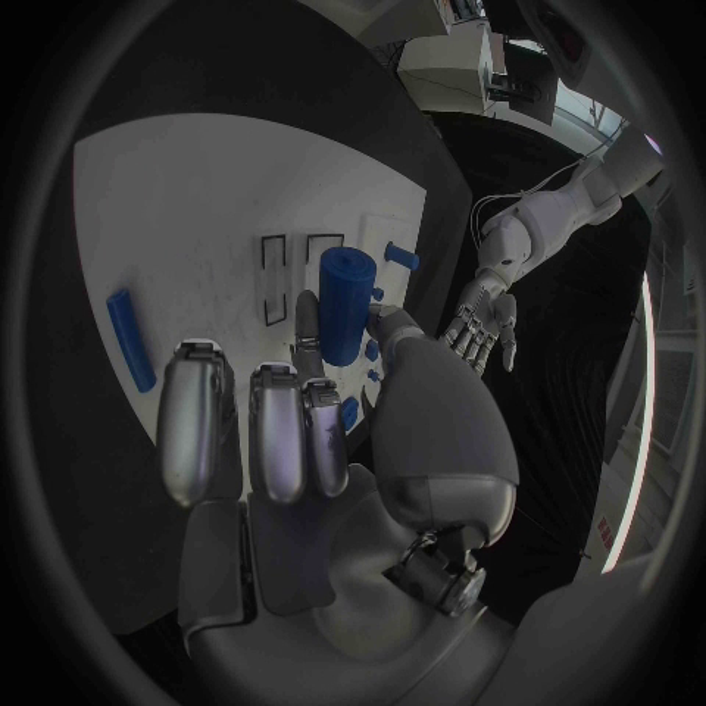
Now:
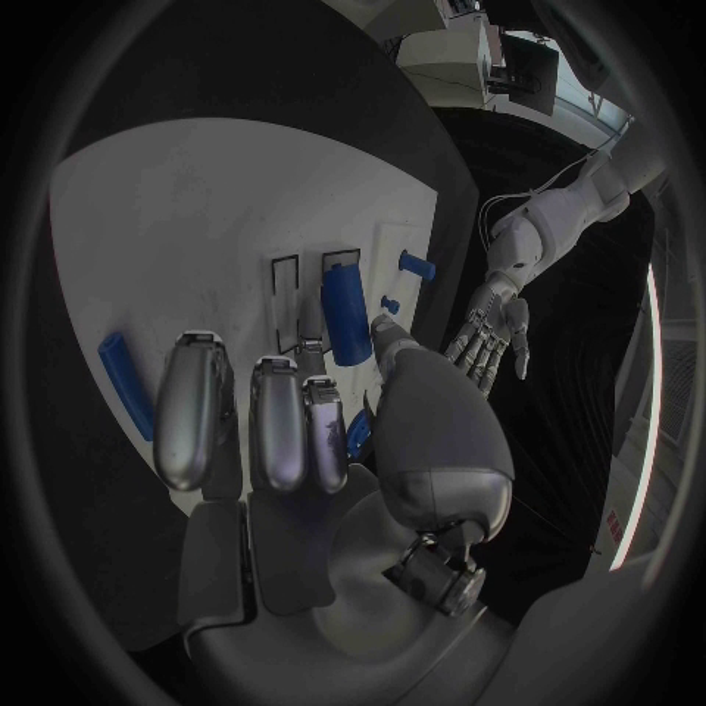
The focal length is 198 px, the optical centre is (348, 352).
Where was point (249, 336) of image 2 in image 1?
[240, 306]
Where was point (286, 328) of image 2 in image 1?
[274, 302]
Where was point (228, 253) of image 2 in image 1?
[225, 230]
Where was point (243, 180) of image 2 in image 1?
[240, 168]
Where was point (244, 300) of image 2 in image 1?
[237, 273]
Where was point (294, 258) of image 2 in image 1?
[282, 237]
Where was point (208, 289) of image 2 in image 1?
[205, 259]
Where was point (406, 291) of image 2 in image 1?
[394, 282]
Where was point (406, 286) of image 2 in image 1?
[394, 277]
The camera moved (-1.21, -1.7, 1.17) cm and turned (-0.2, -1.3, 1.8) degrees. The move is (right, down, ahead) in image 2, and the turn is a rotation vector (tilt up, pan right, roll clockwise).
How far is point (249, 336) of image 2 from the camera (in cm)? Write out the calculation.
Match in image 1: (240, 306)
Lens distortion: too large to triangulate
Depth ≈ 12.6 cm
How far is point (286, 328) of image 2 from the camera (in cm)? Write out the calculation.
Match in image 1: (274, 302)
Lens distortion: too large to triangulate
Depth ≈ 13.3 cm
